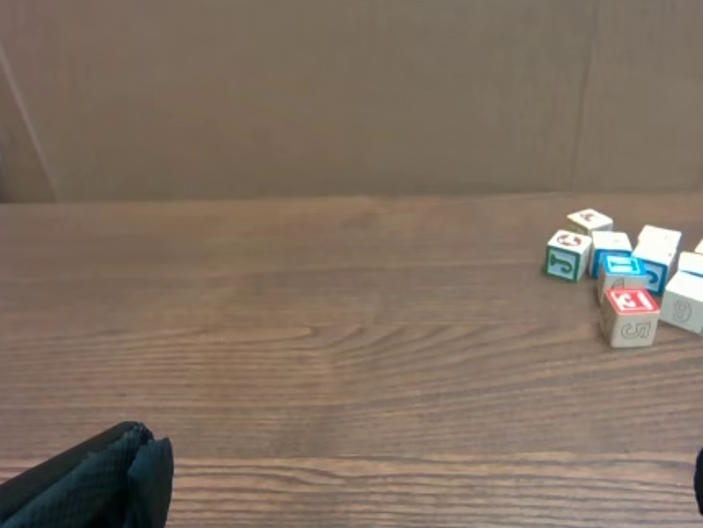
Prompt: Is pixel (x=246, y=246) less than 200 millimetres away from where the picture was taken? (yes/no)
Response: no

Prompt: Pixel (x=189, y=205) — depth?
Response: ~634 millimetres

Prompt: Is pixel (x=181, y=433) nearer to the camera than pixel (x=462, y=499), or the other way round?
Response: pixel (x=462, y=499)

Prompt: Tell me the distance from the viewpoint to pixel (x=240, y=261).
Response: ~508 millimetres

